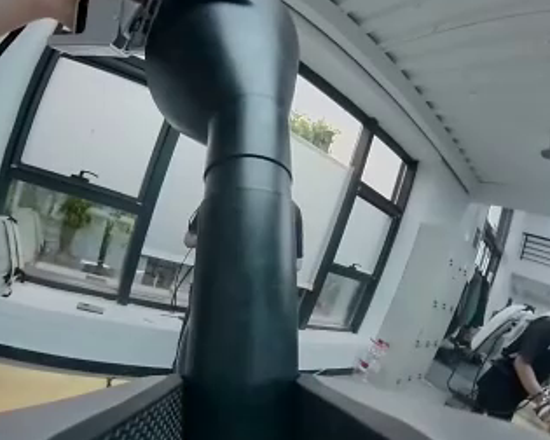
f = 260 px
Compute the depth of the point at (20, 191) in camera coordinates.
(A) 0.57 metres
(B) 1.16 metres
B

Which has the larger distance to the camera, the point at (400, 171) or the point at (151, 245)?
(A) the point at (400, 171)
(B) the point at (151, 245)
A

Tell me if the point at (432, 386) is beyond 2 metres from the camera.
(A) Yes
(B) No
A

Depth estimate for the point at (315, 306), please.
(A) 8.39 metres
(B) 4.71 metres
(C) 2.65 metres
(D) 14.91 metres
C

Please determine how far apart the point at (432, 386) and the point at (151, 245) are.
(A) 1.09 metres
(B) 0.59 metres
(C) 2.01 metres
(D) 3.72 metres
D

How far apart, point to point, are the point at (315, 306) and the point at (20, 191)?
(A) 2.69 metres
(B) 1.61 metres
A

